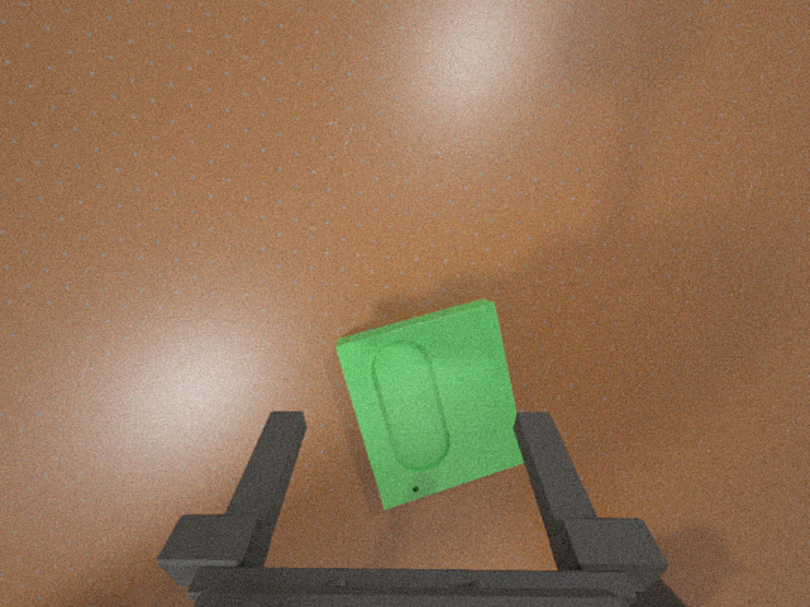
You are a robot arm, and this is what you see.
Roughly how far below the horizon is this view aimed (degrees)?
78°
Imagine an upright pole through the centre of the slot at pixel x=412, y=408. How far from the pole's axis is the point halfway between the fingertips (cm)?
3.0 centimetres
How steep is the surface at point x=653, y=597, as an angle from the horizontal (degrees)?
90°
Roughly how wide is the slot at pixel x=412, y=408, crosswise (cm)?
3.8 centimetres
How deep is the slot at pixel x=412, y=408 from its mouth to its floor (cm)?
0.4 centimetres
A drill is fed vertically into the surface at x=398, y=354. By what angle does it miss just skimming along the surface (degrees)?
90°
